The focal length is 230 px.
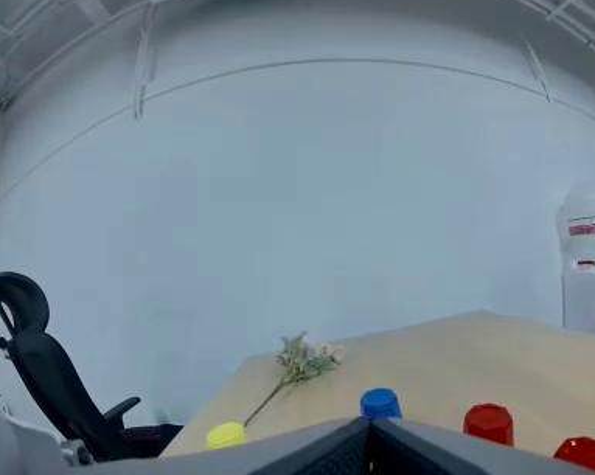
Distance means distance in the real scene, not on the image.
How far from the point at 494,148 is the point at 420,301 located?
3.212 ft

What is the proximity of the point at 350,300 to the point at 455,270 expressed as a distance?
1.722 ft

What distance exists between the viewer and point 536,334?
0.372 m

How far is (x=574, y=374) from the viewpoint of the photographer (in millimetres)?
172

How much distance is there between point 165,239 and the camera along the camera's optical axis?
42.89 inches

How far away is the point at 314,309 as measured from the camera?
949 mm

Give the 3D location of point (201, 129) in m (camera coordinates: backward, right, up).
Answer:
(-1.176, -0.478, 0.529)

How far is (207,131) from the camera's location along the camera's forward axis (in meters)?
1.169

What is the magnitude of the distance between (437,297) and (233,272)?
35.63 inches

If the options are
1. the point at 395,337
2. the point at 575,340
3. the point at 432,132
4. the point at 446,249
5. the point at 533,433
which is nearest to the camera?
the point at 533,433

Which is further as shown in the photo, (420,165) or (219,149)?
(219,149)

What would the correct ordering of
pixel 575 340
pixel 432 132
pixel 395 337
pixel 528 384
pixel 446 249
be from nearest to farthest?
pixel 528 384 < pixel 575 340 < pixel 395 337 < pixel 446 249 < pixel 432 132

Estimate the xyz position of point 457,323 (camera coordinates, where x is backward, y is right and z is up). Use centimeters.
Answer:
(-66.7, 56.7, -29.3)

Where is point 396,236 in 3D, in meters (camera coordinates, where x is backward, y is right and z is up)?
(-0.970, 0.425, 0.016)

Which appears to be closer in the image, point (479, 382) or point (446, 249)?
point (479, 382)

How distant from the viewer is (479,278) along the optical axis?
2.921 ft

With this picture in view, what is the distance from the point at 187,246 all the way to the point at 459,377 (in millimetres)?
1115

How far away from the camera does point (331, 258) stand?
38.60 inches

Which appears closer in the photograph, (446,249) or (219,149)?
(446,249)

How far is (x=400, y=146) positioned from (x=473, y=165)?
403mm

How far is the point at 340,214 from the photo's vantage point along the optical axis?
101.2cm

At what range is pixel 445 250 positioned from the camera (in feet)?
3.071

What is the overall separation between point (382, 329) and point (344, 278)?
283mm
